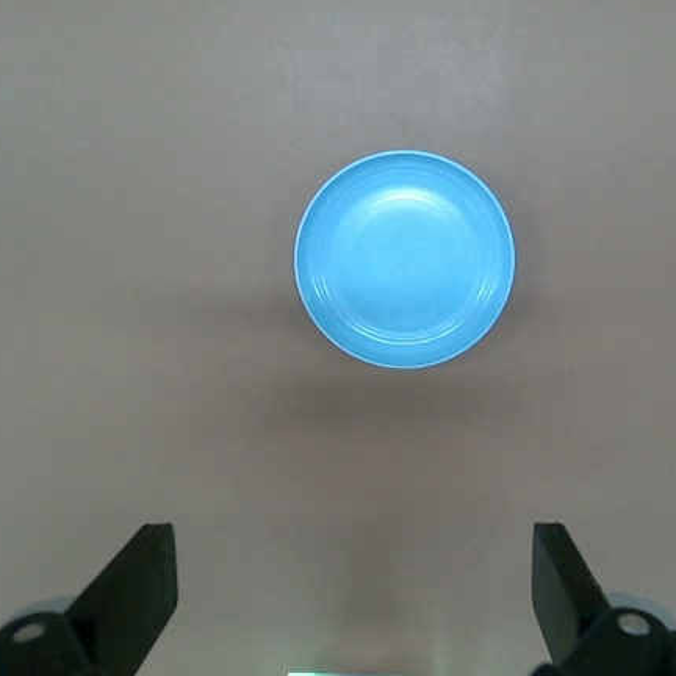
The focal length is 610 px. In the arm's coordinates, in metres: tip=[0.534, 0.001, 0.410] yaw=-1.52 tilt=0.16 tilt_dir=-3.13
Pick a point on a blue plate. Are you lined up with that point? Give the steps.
Blue plate: pixel (406, 246)
Spot straight below the gripper: (385, 264)
Error right in the picture: about 0.020 m
Error up in the picture: about 0.015 m
Picture right, in the arm's axes = (cos(yaw), sin(yaw)) = (cos(-1.52), sin(-1.52)) = (0.051, -0.999)
Picture up, in the arm's axes = (-sin(yaw), cos(yaw)) = (0.999, 0.051)
Move = error right * picture right + error up * picture up = 0.020 * (0.051, -0.999) + 0.015 * (0.999, 0.051) = (0.016, -0.019) m
Target = tip + move = (0.534, 0.001) + (0.016, -0.019) = (0.550, -0.018) m
Length of the move = sqrt(0.016^2 + (-0.019)^2) = 0.025 m
Lined up (within 0.02 m)? 0.025 >= 0.02, so no
